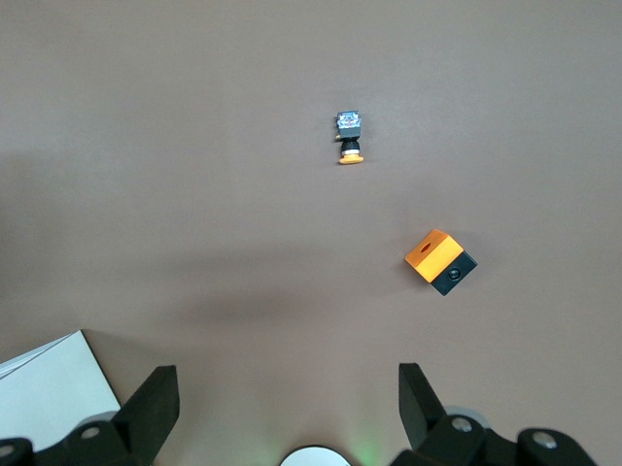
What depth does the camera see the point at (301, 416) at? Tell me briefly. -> The camera is 68.8 centimetres from the point at (301, 416).
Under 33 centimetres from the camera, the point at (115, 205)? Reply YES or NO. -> NO
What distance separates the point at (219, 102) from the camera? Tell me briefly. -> I'd say 60.4 centimetres.
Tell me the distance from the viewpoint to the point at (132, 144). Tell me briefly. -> 61.7 centimetres or so.
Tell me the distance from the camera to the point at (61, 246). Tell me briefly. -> It's about 64.5 centimetres away.
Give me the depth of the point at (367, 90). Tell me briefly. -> 59.6 centimetres from the camera.
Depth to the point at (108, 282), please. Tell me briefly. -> It's about 65.4 centimetres away.
